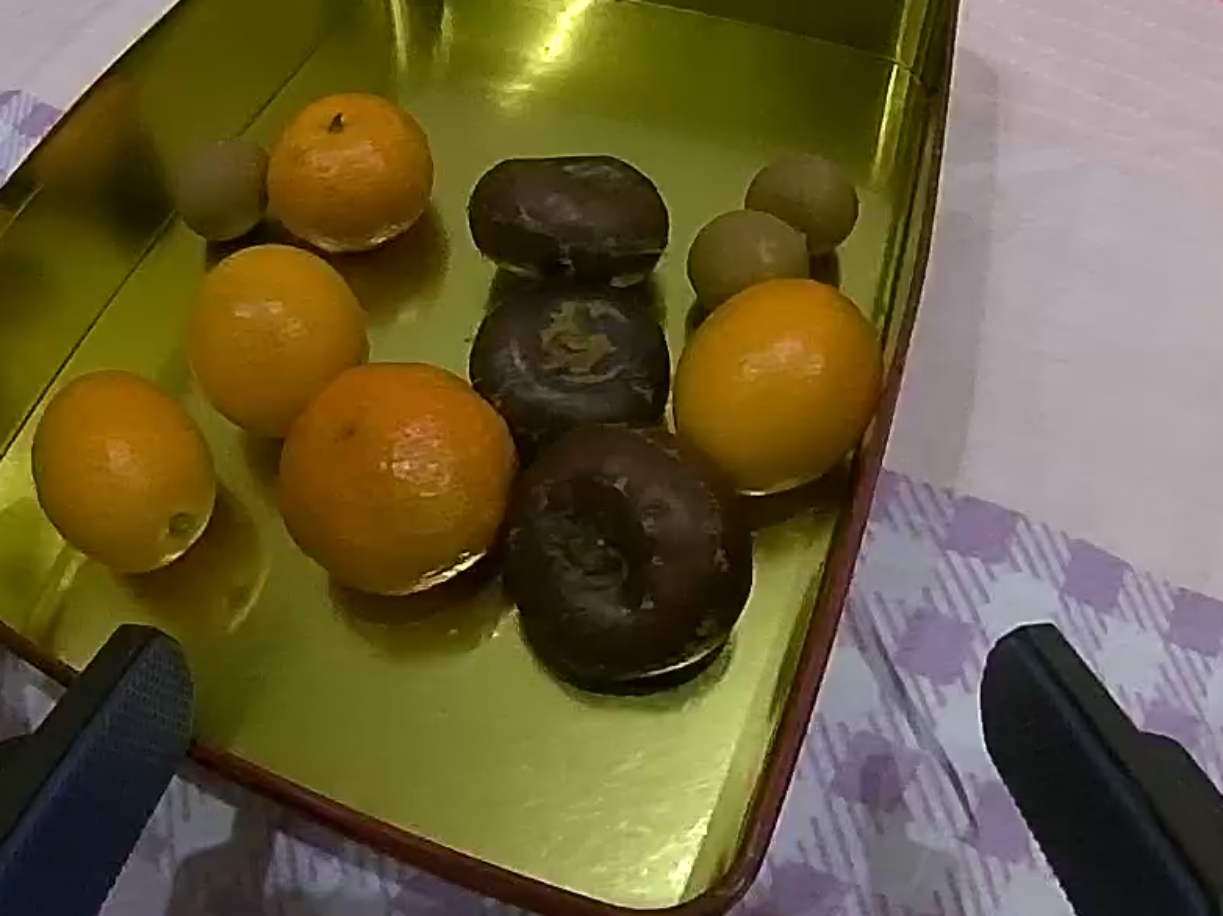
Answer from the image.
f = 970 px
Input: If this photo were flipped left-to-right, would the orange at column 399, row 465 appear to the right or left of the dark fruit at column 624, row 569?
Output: Right
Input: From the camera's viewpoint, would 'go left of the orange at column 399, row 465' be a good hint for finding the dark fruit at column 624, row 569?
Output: No
